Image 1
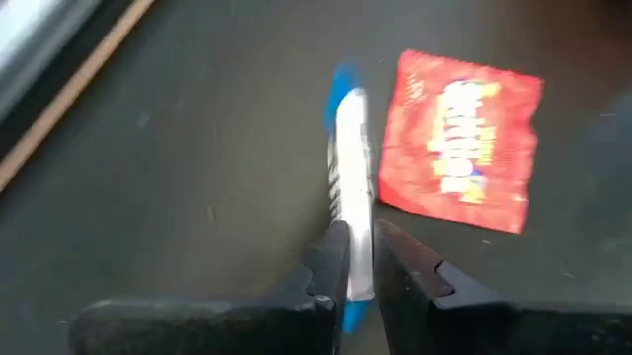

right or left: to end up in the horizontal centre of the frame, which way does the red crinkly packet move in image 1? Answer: Left.
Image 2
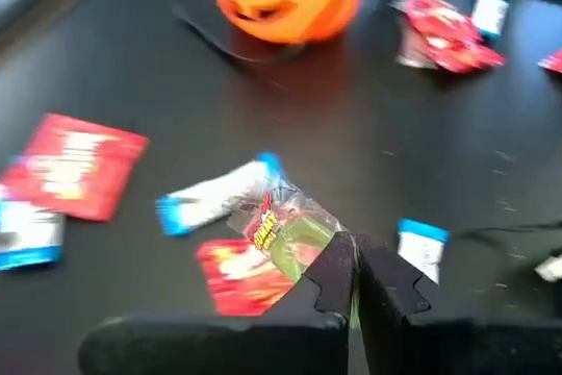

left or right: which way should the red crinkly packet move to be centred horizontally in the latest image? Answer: Right.
